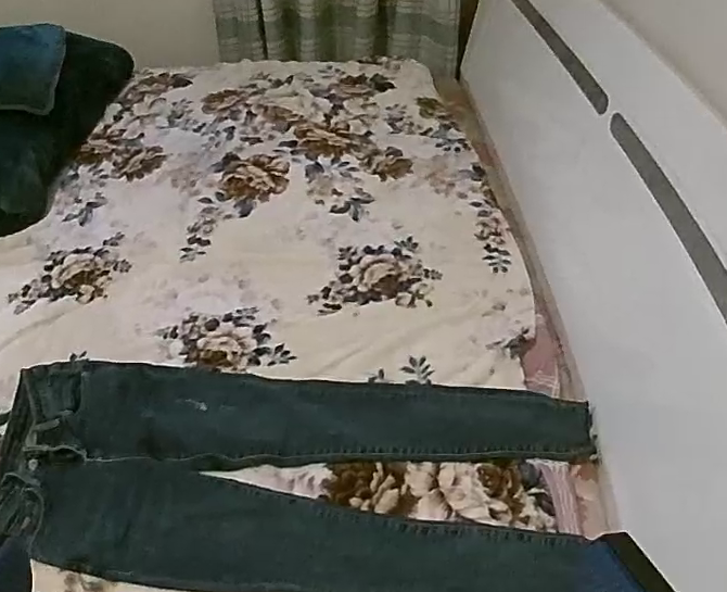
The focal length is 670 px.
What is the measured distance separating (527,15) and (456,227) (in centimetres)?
56.8

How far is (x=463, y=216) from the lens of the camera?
4.360ft

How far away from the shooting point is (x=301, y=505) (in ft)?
2.708

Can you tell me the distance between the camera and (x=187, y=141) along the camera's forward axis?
1508 millimetres

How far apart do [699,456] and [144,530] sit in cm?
69.8

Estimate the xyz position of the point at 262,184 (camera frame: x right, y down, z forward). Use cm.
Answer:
(-21.2, -23.8, 137.6)

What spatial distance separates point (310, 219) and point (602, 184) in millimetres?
563

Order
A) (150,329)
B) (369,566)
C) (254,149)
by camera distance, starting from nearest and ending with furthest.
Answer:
(369,566) < (150,329) < (254,149)

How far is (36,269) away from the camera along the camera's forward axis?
3.874 ft

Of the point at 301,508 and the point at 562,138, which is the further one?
the point at 562,138

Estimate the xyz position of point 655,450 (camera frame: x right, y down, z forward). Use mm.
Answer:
(386, 194, 789)

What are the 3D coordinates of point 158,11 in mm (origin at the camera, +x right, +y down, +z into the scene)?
(-635, -923, 1912)

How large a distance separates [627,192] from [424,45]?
118.8 centimetres

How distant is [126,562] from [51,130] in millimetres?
1049

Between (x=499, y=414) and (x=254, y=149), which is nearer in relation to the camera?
(x=499, y=414)

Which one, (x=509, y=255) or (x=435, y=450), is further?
(x=509, y=255)

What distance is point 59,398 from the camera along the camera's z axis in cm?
93.8

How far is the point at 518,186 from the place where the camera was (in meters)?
1.415

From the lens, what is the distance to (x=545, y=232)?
1254mm

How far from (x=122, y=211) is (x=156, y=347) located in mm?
410

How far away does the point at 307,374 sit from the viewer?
39.96 inches

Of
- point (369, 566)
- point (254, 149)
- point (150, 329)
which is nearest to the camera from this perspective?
point (369, 566)

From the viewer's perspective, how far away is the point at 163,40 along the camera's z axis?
198.3cm
